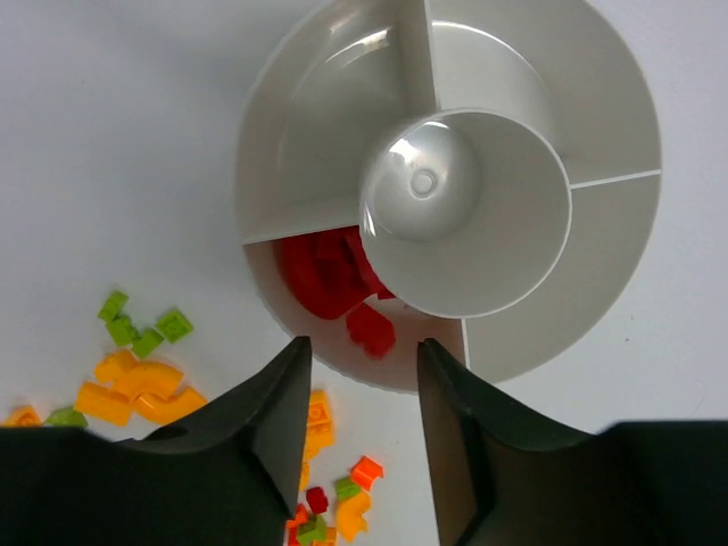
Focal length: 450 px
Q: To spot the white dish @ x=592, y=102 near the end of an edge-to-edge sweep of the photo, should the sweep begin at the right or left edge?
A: Left
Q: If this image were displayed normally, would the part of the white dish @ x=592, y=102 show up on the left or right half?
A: Right
